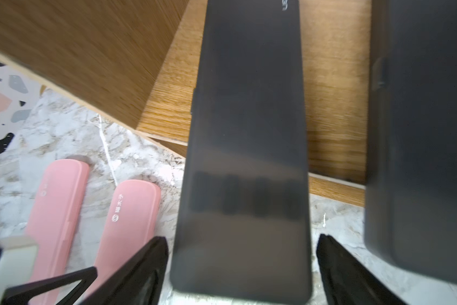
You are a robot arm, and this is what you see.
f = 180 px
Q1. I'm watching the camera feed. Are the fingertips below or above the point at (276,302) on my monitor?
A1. Above

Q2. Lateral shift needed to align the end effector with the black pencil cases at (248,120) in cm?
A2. Right by 0.2 centimetres

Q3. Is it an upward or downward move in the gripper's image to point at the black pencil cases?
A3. Up

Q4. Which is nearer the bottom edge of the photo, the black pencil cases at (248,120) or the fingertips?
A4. The fingertips

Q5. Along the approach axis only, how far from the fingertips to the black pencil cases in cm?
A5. Roughly 3.7 centimetres

